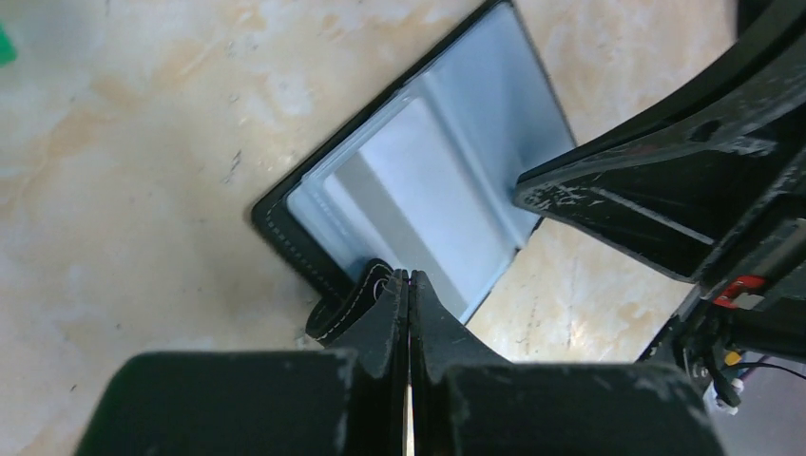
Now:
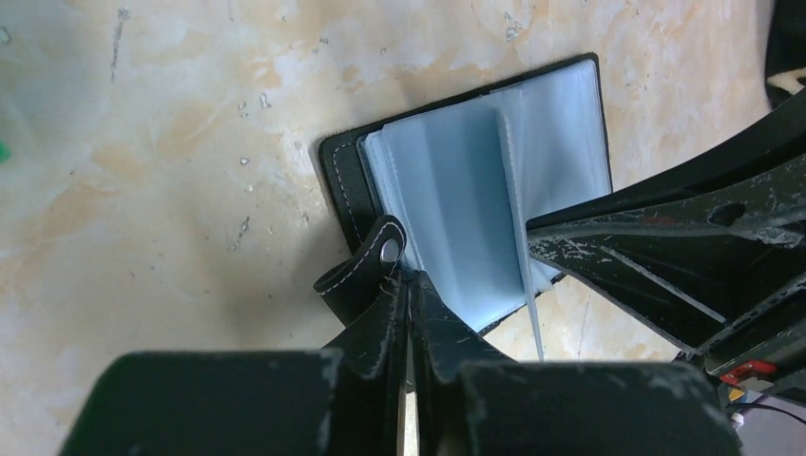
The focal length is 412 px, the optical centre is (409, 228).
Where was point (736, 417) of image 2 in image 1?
[735, 382]
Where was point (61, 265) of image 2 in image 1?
[64, 187]
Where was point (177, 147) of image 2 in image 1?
[170, 82]
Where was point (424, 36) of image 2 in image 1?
out of view
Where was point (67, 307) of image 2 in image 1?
[72, 227]
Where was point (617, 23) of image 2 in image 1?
out of view
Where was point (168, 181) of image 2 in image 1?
[163, 113]
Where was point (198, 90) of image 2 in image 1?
[187, 29]
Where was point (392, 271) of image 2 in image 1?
moved
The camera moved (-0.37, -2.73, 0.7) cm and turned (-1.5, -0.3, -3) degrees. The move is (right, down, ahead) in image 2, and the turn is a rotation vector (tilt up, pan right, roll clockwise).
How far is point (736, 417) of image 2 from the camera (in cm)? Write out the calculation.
Match in image 1: (735, 382)
Lens distortion: small
With the camera's turn undone = (735, 382) rotated by (1.5, 0.3, 3) degrees = (727, 387)
Disparity in y = 387 − 417 = -30 px
Pixels from centre = 387 − 228 = 159 px
Depth = (focal length × move down − pixels from centre × move ahead) / disparity = (412 × (-2.73) − 159 × 0.7) / (-30) = (-1124.76 − 111.3) / (-30) = -1236.06 / (-30) = 41.2 cm
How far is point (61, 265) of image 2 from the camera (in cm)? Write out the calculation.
Match in image 1: (64, 187)
Lens distortion: small
With the camera's turn undone = (64, 187) rotated by (1.5, 0.3, 3) degrees = (69, 158)
Disparity in y = 158 − 265 = -107 px
Pixels from centre = 158 − 228 = -70 px
Depth = (focal length × move down − pixels from centre × move ahead) / disparity = (412 × (-2.73) − (-70) × 0.7) / (-107) = (-1124.76 − (-49)) / (-107) = -1075.76 / (-107) = 10.1 cm
